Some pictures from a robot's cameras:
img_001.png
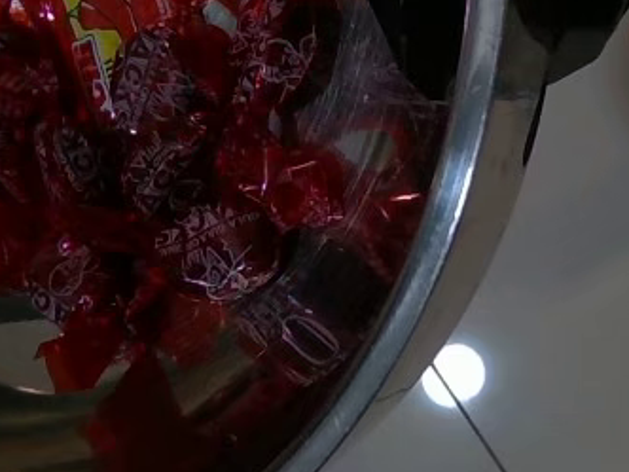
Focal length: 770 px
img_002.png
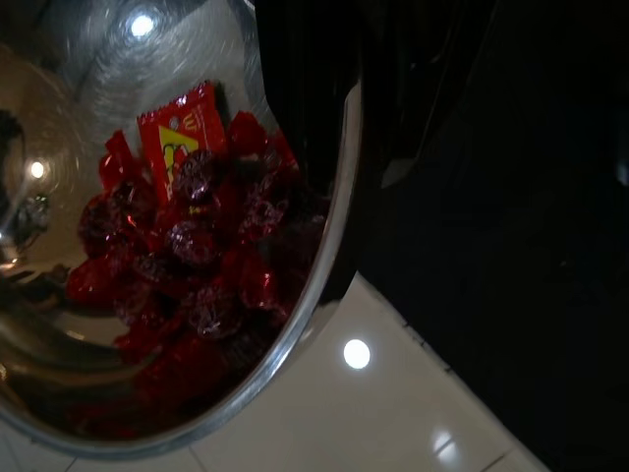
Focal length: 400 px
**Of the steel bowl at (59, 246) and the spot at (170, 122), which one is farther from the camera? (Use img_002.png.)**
The steel bowl at (59, 246)

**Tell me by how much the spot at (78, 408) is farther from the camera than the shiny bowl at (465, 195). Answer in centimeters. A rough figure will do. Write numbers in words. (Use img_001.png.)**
Nine centimetres

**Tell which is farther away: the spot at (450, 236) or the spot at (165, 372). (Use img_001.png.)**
The spot at (165, 372)

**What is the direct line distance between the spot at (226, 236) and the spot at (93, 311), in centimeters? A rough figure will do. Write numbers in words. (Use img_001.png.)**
Three centimetres

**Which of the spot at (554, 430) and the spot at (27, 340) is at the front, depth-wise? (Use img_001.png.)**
The spot at (27, 340)

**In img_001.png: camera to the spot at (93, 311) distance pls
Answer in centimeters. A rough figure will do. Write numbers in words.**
Sixteen centimetres

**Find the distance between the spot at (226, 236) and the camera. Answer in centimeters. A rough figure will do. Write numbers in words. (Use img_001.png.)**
Fourteen centimetres

